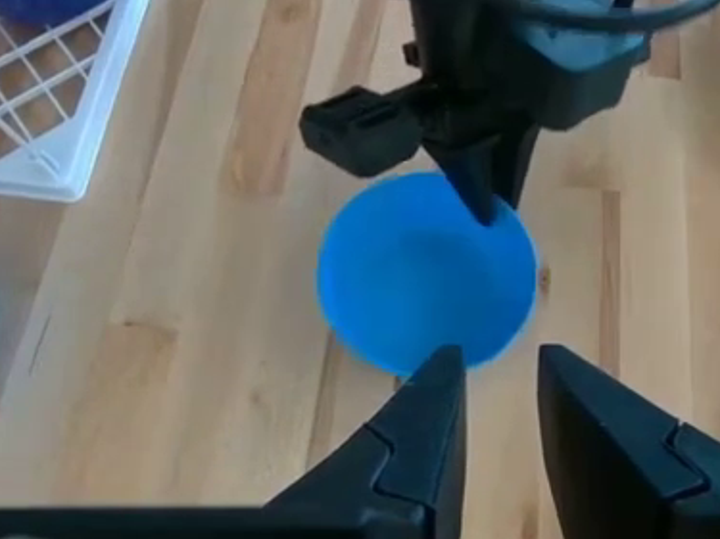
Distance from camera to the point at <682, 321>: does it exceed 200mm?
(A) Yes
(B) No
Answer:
A
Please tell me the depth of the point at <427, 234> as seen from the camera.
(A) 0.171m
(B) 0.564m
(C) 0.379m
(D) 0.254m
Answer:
C
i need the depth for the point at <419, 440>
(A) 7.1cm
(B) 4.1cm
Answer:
A
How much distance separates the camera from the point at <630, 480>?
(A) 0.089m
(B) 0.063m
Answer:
B
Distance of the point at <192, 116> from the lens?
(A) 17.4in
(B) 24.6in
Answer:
A
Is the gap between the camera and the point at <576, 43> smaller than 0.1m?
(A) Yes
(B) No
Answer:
B
